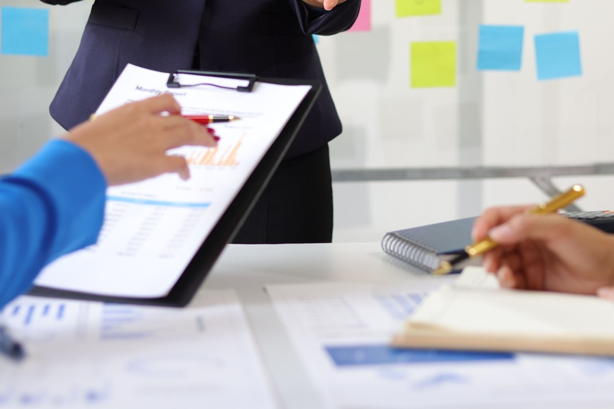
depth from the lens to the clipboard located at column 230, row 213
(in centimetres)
131.1

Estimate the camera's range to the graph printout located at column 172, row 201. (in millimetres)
1348

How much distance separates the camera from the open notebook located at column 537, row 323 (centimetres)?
112.5

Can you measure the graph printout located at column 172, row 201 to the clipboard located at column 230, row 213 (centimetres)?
6.5

